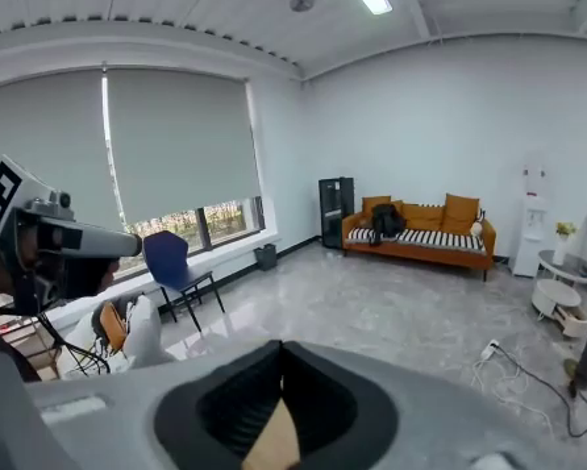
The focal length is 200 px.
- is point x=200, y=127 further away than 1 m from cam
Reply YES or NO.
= YES
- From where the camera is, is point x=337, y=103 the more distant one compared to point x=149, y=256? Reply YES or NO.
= YES
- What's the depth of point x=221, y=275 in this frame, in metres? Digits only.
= 2.27
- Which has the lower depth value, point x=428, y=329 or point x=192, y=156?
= point x=428, y=329
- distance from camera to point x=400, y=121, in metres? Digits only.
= 2.35
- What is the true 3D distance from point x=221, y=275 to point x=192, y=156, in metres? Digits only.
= 1.46
